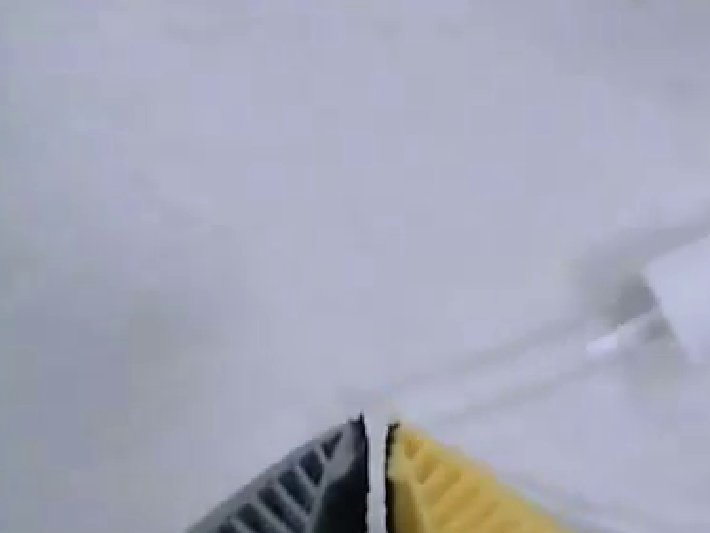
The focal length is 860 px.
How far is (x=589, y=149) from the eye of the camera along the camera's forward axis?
0.182m

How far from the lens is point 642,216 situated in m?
0.181

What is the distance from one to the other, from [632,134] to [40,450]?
6.77 inches

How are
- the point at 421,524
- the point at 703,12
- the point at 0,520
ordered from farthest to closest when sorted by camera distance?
1. the point at 0,520
2. the point at 703,12
3. the point at 421,524

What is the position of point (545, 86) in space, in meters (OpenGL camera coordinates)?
(0.040, 0.038, -0.181)

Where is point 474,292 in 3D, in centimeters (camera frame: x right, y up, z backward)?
(2.7, -0.6, -19.5)

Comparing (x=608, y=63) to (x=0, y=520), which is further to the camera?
(x=0, y=520)

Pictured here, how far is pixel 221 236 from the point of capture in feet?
0.686

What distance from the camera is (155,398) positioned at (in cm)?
22.4

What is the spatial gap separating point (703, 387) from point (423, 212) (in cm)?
7.4

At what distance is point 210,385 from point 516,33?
11.2 cm

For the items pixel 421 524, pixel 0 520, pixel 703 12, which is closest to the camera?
pixel 421 524

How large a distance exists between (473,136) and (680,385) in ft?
0.238

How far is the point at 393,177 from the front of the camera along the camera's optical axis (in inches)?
7.66

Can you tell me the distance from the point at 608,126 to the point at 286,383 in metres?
0.097

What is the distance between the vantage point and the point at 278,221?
0.204 m

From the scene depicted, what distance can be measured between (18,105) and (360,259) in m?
0.090

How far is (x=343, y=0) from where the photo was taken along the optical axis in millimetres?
190

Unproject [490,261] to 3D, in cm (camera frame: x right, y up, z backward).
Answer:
(3.0, 0.1, -19.2)

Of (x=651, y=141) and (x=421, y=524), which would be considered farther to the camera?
(x=651, y=141)

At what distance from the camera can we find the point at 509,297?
193mm

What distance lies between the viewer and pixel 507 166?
18.7 cm
